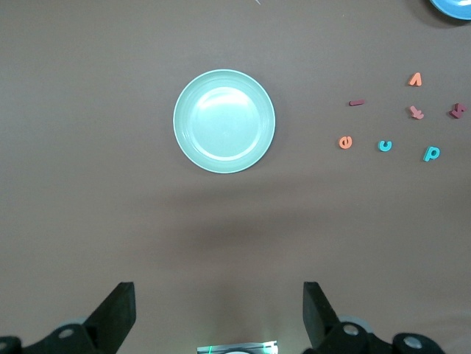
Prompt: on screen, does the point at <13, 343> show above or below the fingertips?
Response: Below.

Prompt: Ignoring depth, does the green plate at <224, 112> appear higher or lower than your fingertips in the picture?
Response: Higher.

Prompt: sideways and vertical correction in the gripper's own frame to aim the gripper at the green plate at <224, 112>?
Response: 1.6cm to the left, 16.1cm up.

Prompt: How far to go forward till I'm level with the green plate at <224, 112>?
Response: Approximately 41.9cm.

